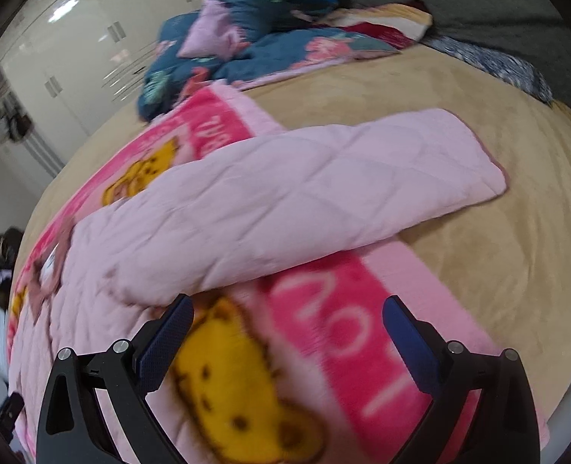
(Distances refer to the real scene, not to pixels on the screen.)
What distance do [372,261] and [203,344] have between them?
148 millimetres

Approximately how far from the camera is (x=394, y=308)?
9.5cm

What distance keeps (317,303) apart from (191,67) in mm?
688

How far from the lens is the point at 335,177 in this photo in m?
0.20

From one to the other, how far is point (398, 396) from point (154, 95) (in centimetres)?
78.5

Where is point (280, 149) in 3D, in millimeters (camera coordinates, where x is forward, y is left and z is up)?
(235, 6, 86)

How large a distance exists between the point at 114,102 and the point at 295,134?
2478 millimetres

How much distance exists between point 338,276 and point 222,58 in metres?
0.71

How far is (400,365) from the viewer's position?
120 millimetres

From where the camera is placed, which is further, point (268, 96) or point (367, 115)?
point (268, 96)

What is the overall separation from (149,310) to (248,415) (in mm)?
128

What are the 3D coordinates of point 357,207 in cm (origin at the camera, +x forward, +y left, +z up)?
(17.6, -5.6, 1.9)

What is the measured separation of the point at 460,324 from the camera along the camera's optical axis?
4.85 inches

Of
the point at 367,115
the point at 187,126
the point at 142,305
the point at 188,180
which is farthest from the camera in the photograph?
the point at 187,126

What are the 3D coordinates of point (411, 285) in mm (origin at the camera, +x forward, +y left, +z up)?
(151, -92, -40)

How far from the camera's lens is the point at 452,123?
204mm

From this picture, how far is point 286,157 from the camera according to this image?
0.735ft

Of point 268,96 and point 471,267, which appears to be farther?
point 268,96

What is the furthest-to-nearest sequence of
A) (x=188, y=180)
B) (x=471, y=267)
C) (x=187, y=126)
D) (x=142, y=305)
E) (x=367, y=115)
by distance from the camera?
(x=187, y=126), (x=367, y=115), (x=188, y=180), (x=142, y=305), (x=471, y=267)

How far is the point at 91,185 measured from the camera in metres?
0.45

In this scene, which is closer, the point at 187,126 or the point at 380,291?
the point at 380,291

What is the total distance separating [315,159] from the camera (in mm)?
217

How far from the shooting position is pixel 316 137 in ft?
0.79
